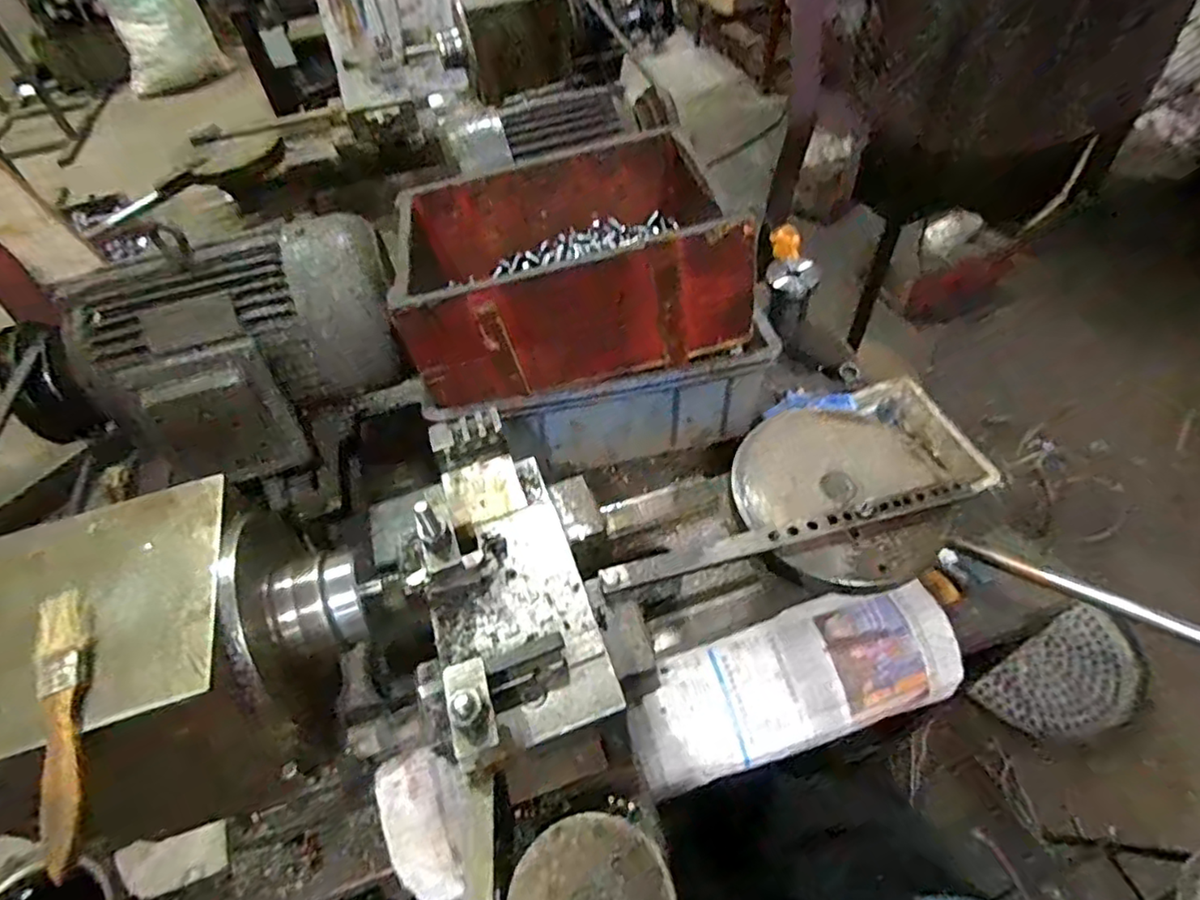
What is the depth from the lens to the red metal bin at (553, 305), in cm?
70.5
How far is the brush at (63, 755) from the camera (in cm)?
32.5
